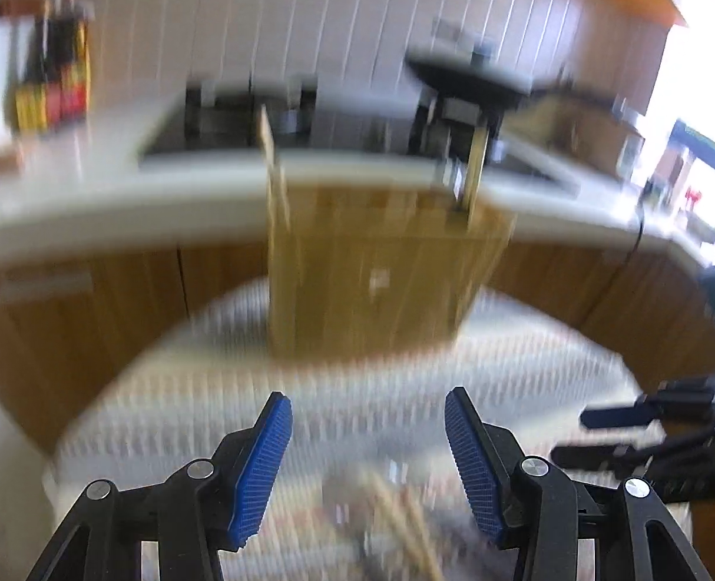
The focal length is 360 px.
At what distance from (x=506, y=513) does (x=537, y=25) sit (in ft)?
4.131

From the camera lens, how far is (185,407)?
25.2 centimetres

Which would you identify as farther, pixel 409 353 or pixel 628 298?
pixel 628 298

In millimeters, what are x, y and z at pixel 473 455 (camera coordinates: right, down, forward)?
(30, 42, 83)

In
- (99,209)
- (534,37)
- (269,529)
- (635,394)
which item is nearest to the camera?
(269,529)

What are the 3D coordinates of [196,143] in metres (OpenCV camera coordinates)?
(-0.203, -0.187, 0.398)

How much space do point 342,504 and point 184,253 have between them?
0.905 ft

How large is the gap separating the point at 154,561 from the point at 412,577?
171 mm

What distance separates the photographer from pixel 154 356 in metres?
0.282

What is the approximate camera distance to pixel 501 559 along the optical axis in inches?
7.51

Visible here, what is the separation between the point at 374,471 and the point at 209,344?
181mm

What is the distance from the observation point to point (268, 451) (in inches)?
3.54

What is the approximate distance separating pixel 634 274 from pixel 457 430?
89.8 centimetres

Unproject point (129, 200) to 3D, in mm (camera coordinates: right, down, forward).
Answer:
(-206, -84, 273)

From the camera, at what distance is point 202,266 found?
14.05 inches

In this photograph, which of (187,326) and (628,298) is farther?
(628,298)

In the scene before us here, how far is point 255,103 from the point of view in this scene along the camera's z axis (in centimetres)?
50.4

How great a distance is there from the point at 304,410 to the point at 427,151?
0.413 m

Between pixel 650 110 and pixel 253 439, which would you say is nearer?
pixel 253 439

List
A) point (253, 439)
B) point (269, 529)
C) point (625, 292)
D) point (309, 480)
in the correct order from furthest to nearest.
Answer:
point (625, 292), point (309, 480), point (269, 529), point (253, 439)

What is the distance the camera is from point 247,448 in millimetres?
83

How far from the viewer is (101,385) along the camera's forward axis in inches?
15.87

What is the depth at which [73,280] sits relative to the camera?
299 mm
